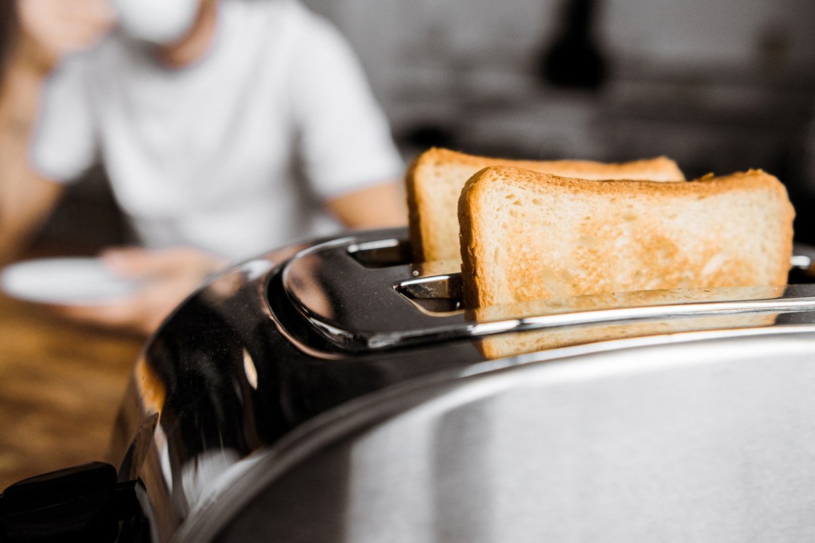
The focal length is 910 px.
(1) Please tell me the depth of the toast slice at (618, 236) as seen from the camera. Report lengths in centimetres. Reply in plain English.
Solution: Roughly 28.1 cm from the viewpoint.
